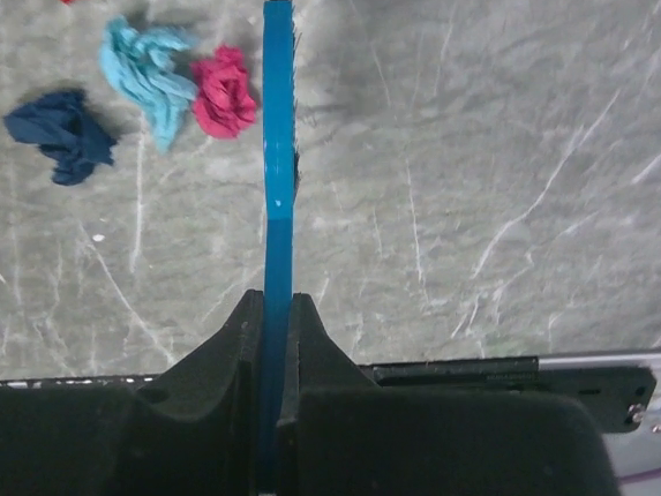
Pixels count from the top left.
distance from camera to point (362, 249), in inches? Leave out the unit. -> 12.6
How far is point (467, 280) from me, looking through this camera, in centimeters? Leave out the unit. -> 33.3
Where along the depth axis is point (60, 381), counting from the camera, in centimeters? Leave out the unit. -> 40.4
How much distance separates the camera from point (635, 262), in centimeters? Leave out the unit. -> 32.2
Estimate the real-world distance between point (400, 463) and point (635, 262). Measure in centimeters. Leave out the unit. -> 34.5
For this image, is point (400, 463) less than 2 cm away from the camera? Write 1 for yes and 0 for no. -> 0
